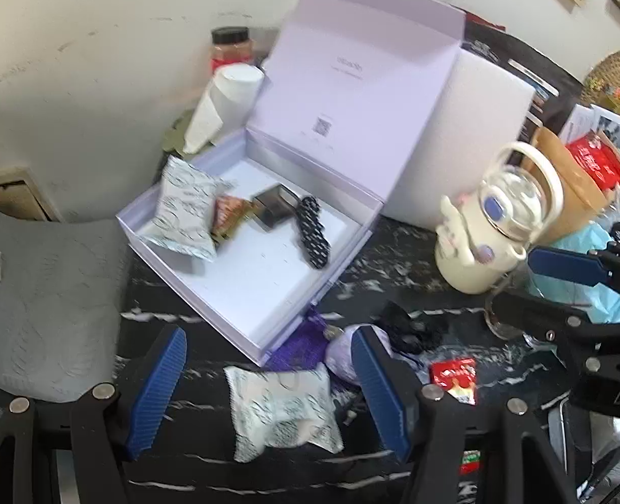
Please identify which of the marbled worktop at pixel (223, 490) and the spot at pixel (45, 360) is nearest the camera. marbled worktop at pixel (223, 490)
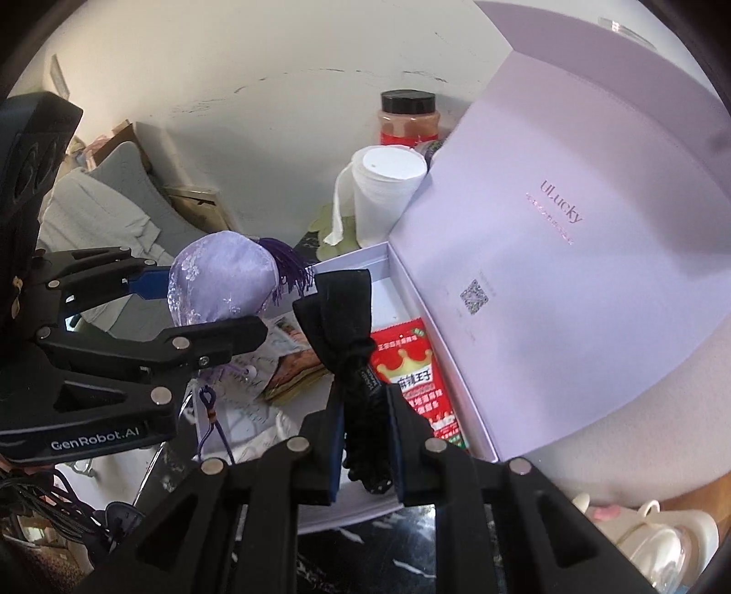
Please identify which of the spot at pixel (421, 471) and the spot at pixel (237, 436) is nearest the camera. spot at pixel (421, 471)
